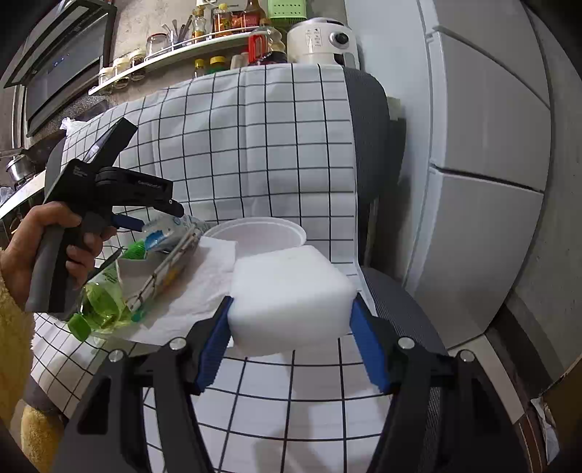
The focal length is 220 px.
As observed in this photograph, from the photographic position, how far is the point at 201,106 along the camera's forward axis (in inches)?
11.82

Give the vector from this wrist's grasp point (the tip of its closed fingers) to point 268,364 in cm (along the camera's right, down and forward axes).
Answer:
(-2.3, 7.9, 6.8)

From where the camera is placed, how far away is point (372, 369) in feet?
0.228

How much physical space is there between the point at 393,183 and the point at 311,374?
451 mm

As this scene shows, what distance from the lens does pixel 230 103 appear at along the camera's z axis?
303 millimetres

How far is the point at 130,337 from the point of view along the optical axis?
17.6 cm

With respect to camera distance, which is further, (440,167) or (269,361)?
(440,167)

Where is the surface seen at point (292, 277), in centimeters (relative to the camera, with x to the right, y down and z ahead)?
(0.1, 1.8, 12.6)

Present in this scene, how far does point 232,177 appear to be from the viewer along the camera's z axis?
0.336 metres

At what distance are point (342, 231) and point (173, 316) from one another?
273 millimetres

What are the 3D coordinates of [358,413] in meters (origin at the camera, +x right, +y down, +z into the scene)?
(0.057, 0.140, 0.143)

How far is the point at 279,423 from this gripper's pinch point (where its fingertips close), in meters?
0.111

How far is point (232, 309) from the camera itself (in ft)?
0.340

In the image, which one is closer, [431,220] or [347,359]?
[347,359]

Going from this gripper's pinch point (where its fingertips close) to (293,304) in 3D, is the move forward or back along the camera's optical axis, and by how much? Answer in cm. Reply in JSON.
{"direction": "back", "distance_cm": 2.6}

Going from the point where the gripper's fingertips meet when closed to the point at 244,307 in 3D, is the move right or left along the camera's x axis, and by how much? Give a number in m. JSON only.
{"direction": "left", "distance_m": 0.023}

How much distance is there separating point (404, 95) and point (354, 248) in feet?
1.157

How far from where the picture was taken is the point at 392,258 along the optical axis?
1.735ft

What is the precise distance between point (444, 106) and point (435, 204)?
176mm

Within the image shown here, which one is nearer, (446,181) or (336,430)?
(336,430)

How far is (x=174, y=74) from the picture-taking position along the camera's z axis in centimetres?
59.9

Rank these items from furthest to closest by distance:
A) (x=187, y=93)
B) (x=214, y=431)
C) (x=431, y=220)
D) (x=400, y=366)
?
(x=431, y=220) > (x=187, y=93) > (x=214, y=431) > (x=400, y=366)

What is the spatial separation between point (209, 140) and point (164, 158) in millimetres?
84

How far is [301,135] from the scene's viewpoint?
0.316 metres

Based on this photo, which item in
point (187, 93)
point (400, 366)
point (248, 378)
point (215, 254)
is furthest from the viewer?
point (187, 93)

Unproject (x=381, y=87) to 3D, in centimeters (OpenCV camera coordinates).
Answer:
(15.9, -27.6, 29.6)

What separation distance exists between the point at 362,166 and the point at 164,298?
0.326 metres
